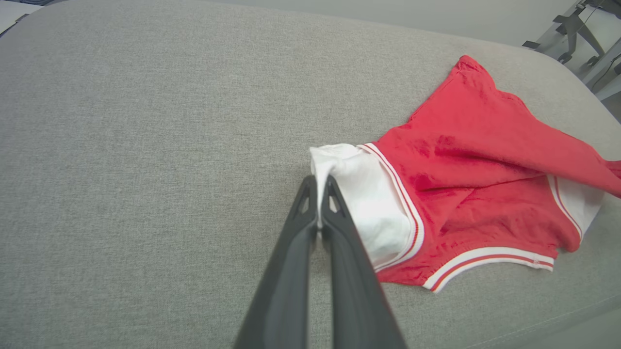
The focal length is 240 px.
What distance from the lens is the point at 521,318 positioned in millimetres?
215

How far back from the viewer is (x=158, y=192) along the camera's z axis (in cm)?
19.7

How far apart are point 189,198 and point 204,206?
0.014 m

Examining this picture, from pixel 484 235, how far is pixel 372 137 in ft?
0.497

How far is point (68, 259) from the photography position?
166 mm

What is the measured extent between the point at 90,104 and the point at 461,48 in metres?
0.558

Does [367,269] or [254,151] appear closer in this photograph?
[367,269]

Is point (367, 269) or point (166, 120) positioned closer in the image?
point (367, 269)

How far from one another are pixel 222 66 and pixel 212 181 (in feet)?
0.483

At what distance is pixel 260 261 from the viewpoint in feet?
0.627

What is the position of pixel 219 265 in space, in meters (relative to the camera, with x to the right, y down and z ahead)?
(-0.071, 0.077, 0.184)

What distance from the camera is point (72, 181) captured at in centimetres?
18.9

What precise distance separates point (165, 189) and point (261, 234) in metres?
0.090

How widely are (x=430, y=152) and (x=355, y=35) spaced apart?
0.763 feet

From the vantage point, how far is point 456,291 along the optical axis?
0.695 ft

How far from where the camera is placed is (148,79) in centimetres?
25.0

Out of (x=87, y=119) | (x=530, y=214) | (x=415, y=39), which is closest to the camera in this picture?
(x=87, y=119)

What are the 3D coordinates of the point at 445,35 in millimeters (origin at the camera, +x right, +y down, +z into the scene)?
(265, -256, 452)

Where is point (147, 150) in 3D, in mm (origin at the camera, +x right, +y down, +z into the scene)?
(-146, -14, 211)

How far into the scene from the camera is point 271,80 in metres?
0.277

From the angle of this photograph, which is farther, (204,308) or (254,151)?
(254,151)

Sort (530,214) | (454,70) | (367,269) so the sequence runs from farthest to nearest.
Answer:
(454,70)
(530,214)
(367,269)

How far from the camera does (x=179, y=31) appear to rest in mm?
297
